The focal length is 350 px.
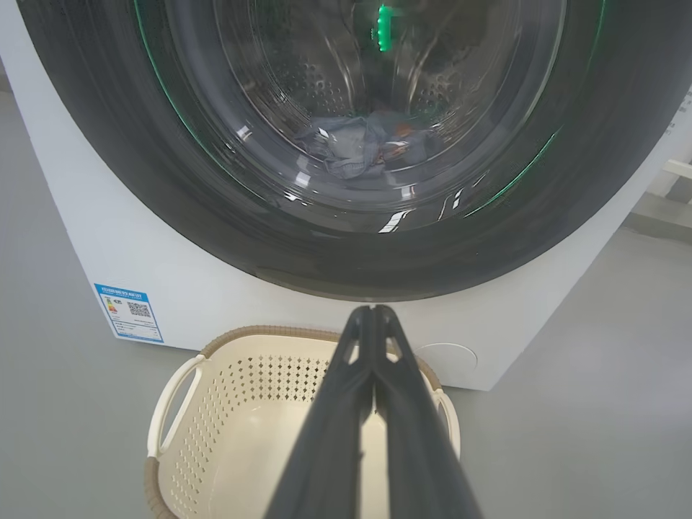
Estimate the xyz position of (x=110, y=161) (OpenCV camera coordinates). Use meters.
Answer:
(-0.204, -0.085, 0.322)

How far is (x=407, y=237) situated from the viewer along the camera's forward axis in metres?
0.345

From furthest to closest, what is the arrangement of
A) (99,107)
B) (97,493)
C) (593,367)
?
(593,367) → (97,493) → (99,107)

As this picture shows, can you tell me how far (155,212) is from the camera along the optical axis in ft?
1.148

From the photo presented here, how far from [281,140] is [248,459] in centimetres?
38.8

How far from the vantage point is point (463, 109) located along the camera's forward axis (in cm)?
31.4

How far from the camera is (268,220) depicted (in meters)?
0.349

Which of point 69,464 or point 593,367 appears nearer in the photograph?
point 69,464

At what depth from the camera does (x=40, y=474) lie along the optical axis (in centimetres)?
40.9

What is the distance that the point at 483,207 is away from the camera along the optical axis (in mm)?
320

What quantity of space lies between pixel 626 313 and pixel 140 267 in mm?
952

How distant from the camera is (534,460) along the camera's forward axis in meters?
0.481

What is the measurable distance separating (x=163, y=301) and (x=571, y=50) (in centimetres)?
50.0

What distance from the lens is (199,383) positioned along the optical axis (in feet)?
1.350

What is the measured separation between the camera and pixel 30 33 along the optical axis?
0.860ft

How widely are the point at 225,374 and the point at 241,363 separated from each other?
21 mm

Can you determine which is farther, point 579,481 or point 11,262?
point 11,262

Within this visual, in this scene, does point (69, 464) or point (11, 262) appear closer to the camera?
point (69, 464)

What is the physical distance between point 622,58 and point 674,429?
0.648m

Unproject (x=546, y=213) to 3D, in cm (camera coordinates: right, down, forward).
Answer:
(17.9, -4.1, 29.8)

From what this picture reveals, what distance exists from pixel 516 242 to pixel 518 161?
75mm

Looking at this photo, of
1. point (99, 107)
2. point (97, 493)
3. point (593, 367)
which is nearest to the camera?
point (99, 107)

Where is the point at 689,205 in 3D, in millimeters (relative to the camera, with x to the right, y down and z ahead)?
(892, -139, 810)
